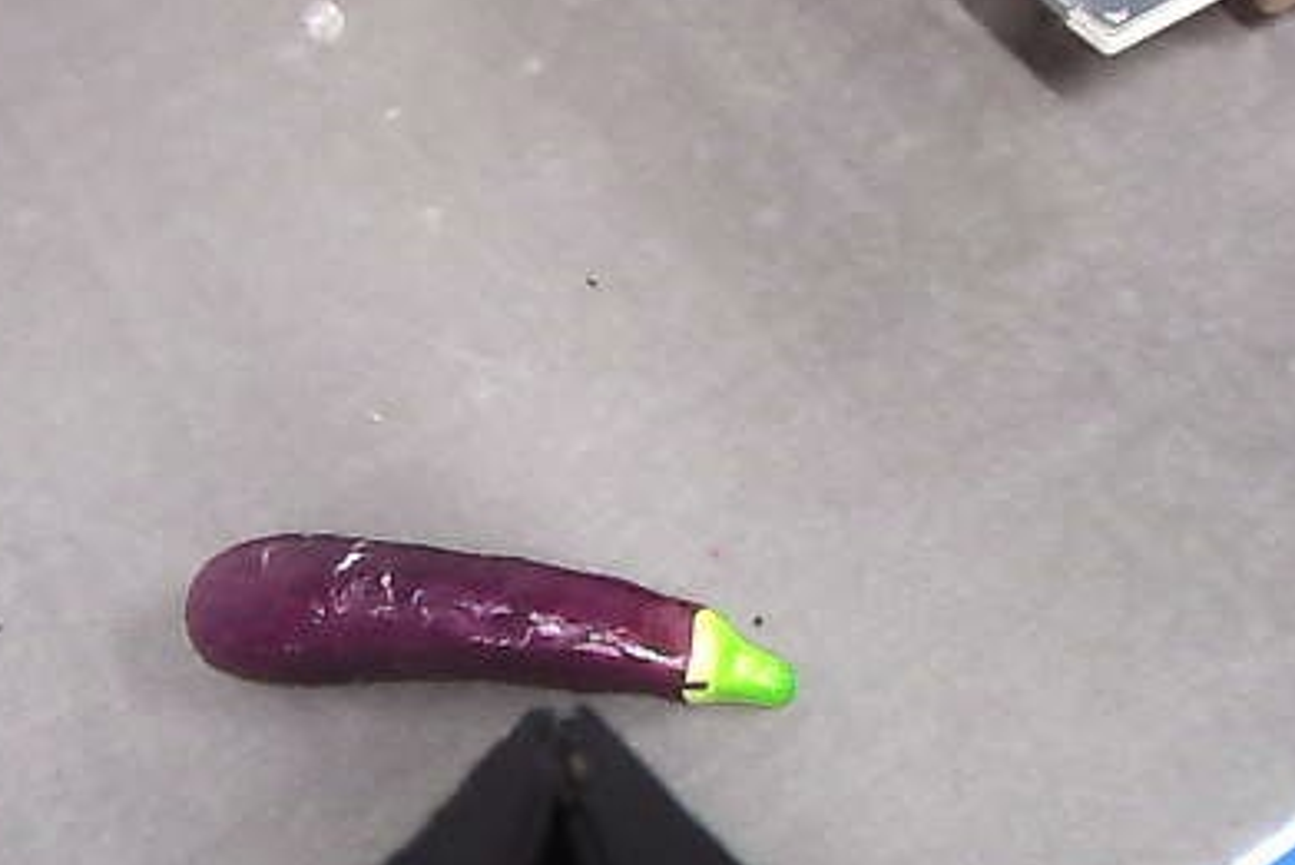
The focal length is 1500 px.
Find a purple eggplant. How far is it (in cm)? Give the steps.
Position in the image: (468, 614)
Edge pixels: (187, 603), (740, 631)
Apparent size = sqrt((740 - 187)**2 + (631 - 603)**2) = 554 px
True size ~ 15.3 cm
Depth = focal length * true size / apparent size = 1500 * 15.3 / 554 = 41.4 cm
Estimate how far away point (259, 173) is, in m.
0.55
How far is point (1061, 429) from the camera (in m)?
0.44
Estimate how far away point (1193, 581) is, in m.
0.41
